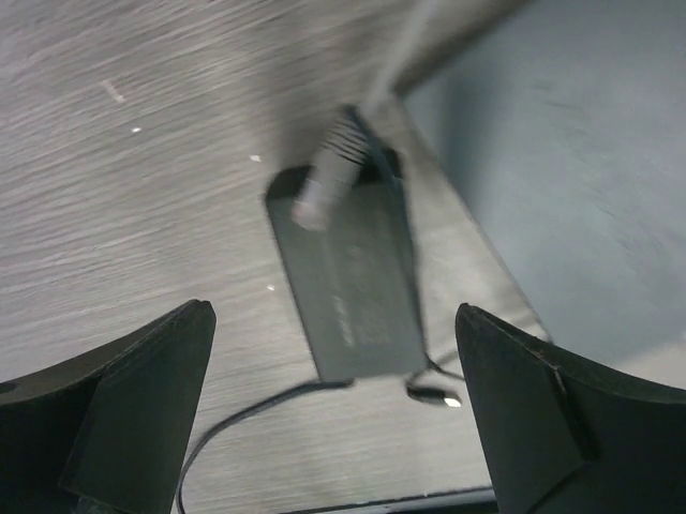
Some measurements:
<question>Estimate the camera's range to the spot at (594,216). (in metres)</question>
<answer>0.167 m</answer>
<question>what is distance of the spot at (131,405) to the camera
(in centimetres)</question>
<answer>9.1 cm</answer>
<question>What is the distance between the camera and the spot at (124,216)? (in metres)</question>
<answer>0.215 m</answer>
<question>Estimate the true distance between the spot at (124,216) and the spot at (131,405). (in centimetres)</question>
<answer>15.1 cm</answer>
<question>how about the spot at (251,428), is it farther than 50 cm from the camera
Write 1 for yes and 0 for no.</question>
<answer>0</answer>
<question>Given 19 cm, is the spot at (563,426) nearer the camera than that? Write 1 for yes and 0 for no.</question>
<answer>1</answer>
